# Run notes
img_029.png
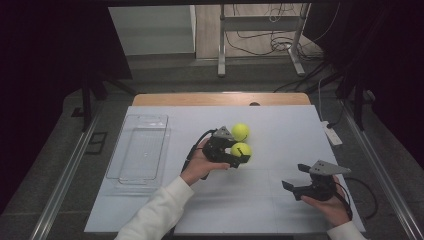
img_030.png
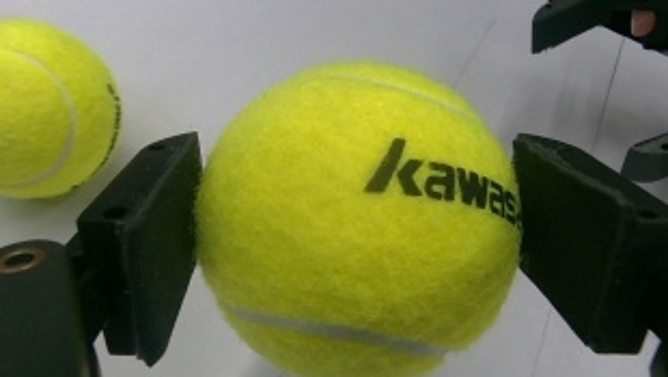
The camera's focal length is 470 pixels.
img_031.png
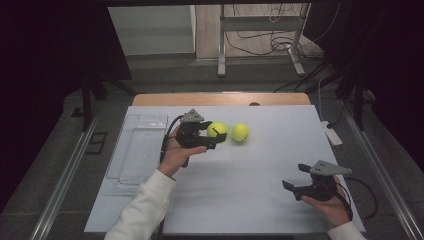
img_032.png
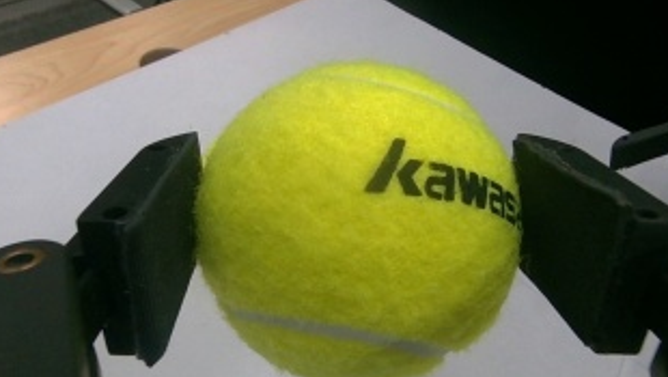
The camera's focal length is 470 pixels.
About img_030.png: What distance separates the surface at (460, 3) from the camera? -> The camera is 355 millimeters from the surface at (460, 3).
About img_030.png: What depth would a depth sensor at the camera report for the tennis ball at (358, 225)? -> Roughly 63 millimeters.
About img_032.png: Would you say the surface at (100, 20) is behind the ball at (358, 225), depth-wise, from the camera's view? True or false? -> true
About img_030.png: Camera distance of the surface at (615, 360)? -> The camera is 211 millimeters from the surface at (615, 360).
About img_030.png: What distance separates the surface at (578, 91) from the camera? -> Its depth is about 323 millimeters.
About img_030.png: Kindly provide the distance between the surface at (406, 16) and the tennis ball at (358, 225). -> Straight line: 298 millimeters.
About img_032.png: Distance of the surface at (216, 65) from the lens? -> The depth is 394 millimeters.
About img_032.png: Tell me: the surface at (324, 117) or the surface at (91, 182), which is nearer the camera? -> The surface at (324, 117) is closer to the camera.
